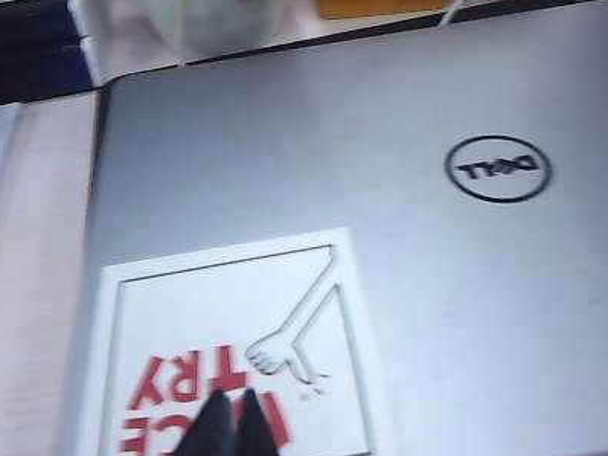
- the laptop at x=550, y=183 left or right of hand: right
- camera range to the laptop at x=550, y=183 (millimeters): 263
